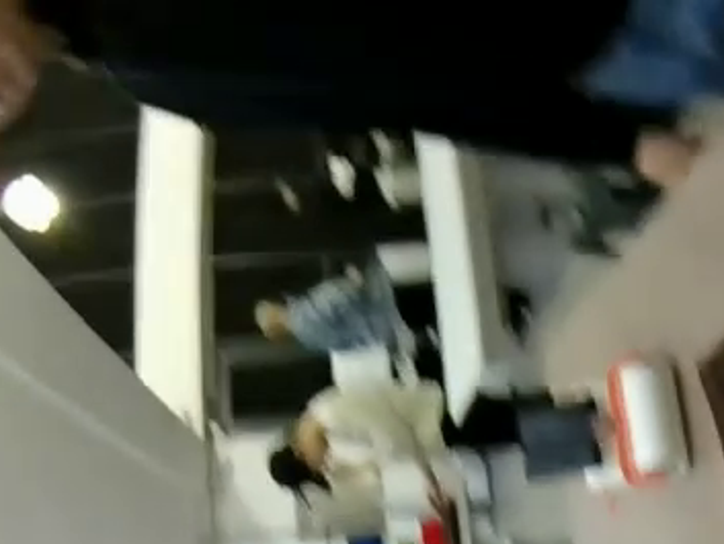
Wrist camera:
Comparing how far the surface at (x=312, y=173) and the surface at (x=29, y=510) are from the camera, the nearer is the surface at (x=29, y=510).
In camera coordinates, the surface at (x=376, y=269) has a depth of 4.38 meters.
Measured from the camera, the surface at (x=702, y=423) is 0.66 meters away.
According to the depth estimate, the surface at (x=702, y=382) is 0.66 meters from the camera.
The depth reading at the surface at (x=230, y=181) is 5.70 meters.
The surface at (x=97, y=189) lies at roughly 5.33 meters from the camera.
